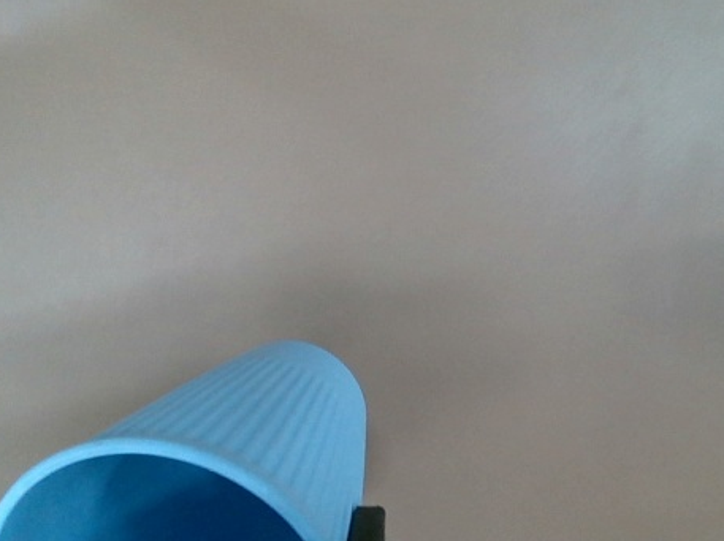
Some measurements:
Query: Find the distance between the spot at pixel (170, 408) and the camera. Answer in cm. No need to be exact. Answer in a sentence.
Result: From where the picture was taken, the spot at pixel (170, 408) is about 14 centimeters away.
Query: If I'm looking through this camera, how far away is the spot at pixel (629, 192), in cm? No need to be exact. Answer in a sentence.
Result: Seen from the camera, the spot at pixel (629, 192) lies at a depth of 47 centimeters.
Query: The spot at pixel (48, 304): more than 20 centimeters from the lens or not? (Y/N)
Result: Y.
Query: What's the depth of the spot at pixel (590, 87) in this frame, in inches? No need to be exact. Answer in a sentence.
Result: Relative to the camera, the spot at pixel (590, 87) sits at a depth of 18 inches.
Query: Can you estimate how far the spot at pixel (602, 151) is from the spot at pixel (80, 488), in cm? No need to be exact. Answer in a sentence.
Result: distance from the spot at pixel (80, 488) to the spot at pixel (602, 151) is roughly 44 centimeters
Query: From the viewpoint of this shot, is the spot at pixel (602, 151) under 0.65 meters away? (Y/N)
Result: Y.
